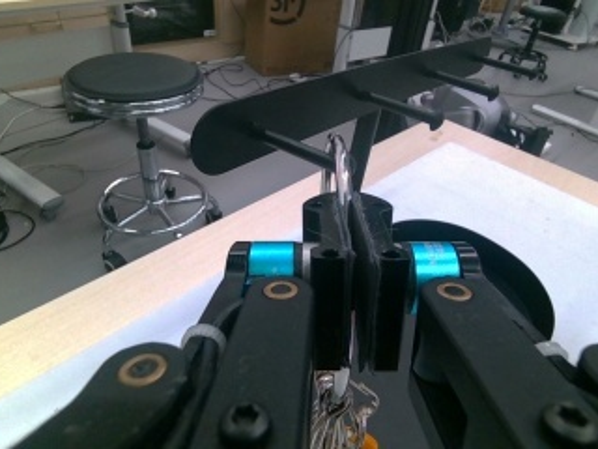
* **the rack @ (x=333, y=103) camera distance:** 0.17 m.
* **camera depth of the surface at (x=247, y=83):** 2.34 m.
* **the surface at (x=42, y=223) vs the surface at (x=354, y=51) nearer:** The surface at (x=42, y=223).
